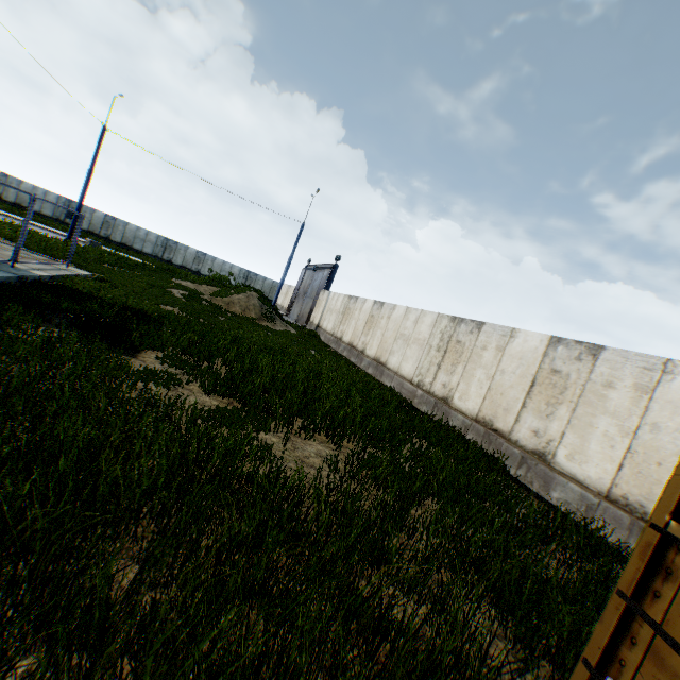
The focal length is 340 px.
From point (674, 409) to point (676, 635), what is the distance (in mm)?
6529

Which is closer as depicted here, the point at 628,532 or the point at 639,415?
the point at 628,532

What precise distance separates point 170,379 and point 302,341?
13.3 m

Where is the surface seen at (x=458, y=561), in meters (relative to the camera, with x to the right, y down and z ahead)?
(1.36, 2.55, 3.91)

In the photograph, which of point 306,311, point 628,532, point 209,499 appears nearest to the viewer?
point 209,499

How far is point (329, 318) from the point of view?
24750mm

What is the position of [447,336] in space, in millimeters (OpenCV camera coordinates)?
(3920, -135, 12359)

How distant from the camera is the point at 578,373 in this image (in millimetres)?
7828

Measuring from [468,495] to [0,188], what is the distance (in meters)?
55.9

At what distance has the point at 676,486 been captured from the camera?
170 cm

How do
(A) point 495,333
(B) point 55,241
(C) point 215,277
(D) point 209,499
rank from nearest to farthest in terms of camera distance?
1. (D) point 209,499
2. (A) point 495,333
3. (B) point 55,241
4. (C) point 215,277

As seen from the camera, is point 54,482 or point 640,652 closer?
point 640,652

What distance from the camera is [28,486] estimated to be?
2.37 meters

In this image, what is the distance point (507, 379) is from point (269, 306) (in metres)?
15.8

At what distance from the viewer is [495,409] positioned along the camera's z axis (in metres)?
9.52

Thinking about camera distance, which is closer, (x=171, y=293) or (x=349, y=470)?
(x=349, y=470)

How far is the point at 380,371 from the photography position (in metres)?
15.7

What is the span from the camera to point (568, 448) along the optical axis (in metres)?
7.49

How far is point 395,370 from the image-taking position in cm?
1473

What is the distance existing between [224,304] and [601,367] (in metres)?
18.1

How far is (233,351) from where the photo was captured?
9.38 m

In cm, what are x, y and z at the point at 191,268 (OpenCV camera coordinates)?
(-2024, -980, 4644)

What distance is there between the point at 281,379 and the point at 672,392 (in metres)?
7.80
